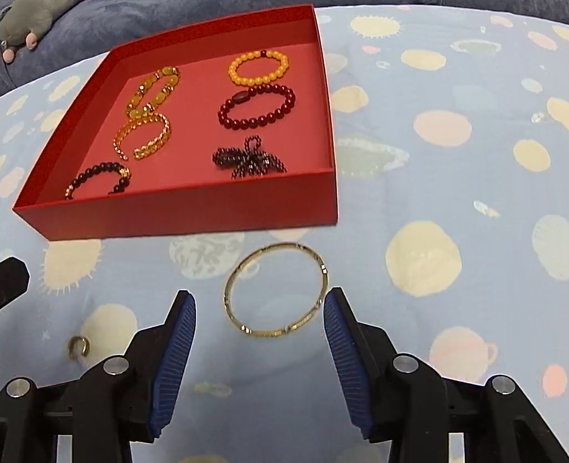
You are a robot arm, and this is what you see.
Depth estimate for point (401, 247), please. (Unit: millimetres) 197 mm
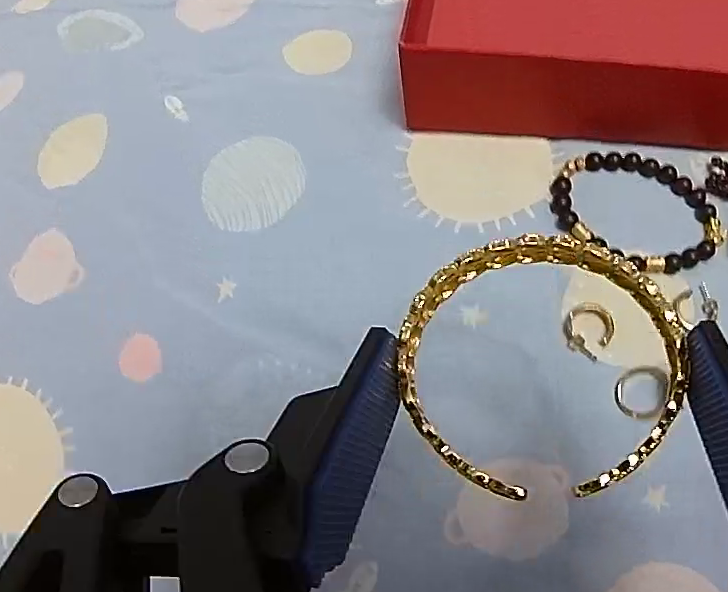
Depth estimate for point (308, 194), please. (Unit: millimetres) 250 mm
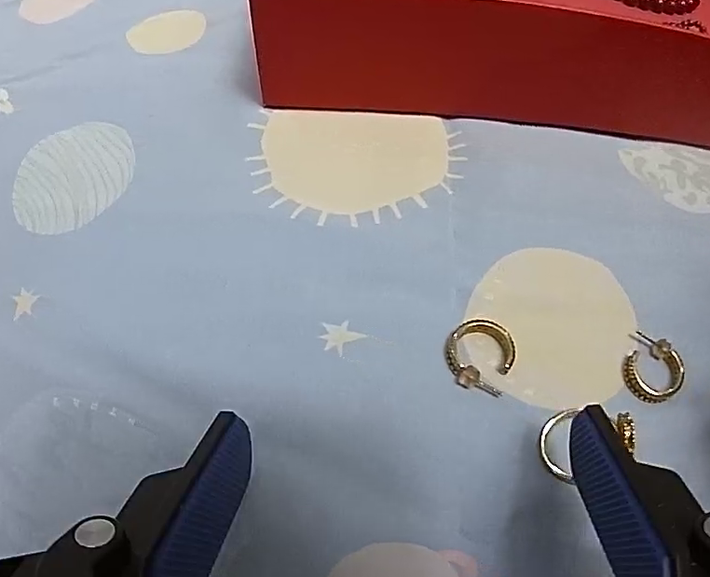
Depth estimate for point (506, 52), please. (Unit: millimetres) 161 mm
